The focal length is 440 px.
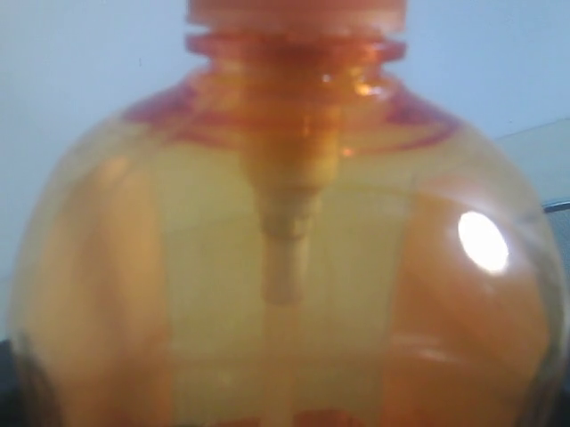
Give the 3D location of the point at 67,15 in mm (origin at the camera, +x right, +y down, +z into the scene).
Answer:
(-178, -147, 364)

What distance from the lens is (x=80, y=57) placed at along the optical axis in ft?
1.252

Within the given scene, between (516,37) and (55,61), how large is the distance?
0.438m

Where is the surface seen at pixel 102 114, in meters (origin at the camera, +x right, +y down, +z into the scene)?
(-0.167, -0.074, 0.408)

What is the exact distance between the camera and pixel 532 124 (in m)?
0.504

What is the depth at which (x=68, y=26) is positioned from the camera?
368 millimetres

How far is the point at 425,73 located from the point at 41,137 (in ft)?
1.233

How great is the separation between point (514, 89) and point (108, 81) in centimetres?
41.4

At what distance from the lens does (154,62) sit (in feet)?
1.294

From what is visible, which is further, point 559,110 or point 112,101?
point 559,110

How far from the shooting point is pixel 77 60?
0.382 meters

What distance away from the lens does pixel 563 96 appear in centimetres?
49.4

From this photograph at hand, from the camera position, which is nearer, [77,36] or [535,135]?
[77,36]

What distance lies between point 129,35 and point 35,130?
125mm

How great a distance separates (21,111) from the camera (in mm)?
394

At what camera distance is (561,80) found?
48.3 centimetres

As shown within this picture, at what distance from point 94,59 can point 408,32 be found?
0.289 m

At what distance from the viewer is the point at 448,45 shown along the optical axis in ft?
1.437

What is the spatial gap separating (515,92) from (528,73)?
0.023 metres

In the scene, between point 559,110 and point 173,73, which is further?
point 559,110

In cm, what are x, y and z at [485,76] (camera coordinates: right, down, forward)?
(21.2, -12.3, 46.2)
